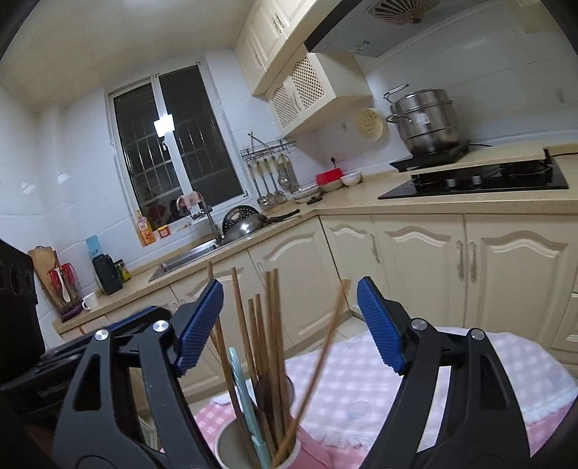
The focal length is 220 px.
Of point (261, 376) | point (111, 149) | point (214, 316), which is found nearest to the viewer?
point (214, 316)

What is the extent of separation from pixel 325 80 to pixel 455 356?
51.32 inches

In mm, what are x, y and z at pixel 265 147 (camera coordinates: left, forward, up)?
(200, 1690, 594)

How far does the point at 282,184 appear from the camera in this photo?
5.719 feet

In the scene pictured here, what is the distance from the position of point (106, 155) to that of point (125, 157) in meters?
0.174

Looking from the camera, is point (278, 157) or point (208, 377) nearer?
point (208, 377)

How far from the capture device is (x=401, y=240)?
763mm

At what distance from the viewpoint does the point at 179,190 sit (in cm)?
152.4

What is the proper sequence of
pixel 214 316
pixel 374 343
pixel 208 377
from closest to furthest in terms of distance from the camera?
pixel 214 316
pixel 374 343
pixel 208 377

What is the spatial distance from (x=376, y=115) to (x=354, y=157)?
418 millimetres

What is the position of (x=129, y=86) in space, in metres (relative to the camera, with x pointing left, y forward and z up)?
(1.390, 1.259, 1.170)

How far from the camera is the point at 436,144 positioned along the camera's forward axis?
0.687 metres

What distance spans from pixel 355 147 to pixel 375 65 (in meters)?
0.639

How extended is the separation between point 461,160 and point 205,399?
1.747 metres

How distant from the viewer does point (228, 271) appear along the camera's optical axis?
1035mm

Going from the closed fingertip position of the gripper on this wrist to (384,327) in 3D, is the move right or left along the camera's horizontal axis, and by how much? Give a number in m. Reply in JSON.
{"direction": "right", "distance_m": 0.038}

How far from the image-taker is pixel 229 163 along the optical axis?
66.01 inches

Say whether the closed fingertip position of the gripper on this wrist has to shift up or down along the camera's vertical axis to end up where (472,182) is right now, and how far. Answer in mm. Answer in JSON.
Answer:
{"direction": "up", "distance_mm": 162}

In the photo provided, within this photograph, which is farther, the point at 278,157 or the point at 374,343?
the point at 278,157

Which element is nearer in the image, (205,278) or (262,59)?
(205,278)

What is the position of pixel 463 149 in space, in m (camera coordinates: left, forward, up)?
(-0.696, 0.668, 0.293)

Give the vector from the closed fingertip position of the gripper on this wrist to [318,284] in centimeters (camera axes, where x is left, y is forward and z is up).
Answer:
(-15.5, 112.2, -32.4)

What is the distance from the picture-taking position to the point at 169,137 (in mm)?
1462

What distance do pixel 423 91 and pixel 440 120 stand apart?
0.131 meters

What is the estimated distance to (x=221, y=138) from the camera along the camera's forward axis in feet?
5.369

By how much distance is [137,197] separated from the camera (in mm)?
1381

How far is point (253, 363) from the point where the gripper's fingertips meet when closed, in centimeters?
9.5
